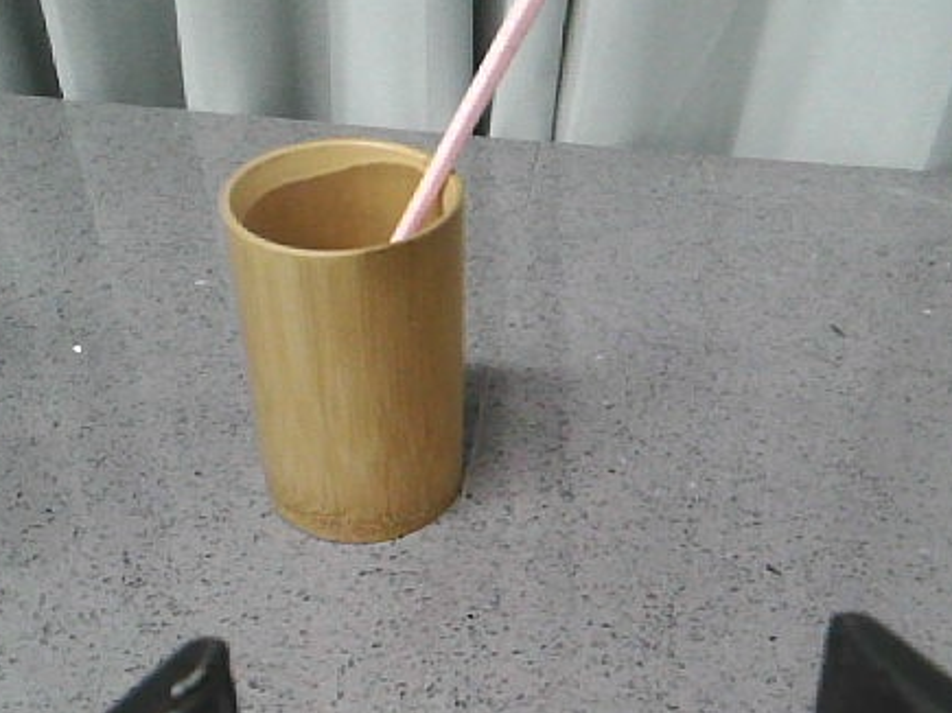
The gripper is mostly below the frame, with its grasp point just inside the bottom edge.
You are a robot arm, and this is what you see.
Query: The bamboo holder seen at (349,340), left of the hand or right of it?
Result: Left.
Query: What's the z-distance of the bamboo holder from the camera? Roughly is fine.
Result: 35 centimeters.
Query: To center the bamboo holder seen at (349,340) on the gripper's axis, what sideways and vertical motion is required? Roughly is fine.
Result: Left 6 centimeters, down 3 centimeters.
